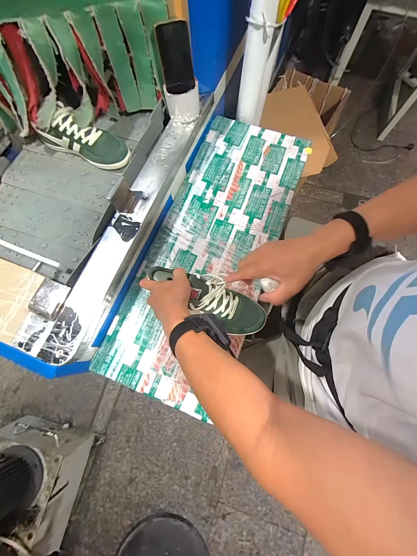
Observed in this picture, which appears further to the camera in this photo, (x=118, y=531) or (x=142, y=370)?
(x=118, y=531)

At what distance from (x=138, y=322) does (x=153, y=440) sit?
87.2 cm

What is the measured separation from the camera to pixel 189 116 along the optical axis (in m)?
0.647

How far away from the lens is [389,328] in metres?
0.236

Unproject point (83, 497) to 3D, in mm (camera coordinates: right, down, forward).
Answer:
(-574, 1011, 1032)

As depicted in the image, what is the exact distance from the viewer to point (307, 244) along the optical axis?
38.4cm

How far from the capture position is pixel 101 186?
662 mm

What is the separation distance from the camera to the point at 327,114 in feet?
4.015

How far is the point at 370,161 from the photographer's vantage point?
152.3cm

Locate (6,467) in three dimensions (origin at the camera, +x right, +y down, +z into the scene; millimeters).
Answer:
(-691, 651, 773)

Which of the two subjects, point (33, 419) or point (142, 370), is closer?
point (142, 370)

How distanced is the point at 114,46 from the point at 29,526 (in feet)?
4.991

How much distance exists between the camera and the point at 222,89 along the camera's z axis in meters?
0.725

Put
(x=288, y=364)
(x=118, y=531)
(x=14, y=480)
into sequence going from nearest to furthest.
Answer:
(x=288, y=364) → (x=14, y=480) → (x=118, y=531)

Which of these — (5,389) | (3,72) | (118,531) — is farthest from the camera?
(5,389)

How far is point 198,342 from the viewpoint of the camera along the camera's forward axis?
1.080 ft

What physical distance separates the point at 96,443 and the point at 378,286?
1.323 metres

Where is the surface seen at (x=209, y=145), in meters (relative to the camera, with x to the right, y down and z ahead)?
(0.002, -0.408, 0.718)

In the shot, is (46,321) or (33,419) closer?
(46,321)

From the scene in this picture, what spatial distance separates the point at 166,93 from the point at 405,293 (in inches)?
26.82

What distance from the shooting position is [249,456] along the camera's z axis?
0.216 metres

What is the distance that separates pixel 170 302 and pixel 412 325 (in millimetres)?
318

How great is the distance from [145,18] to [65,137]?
0.322 meters
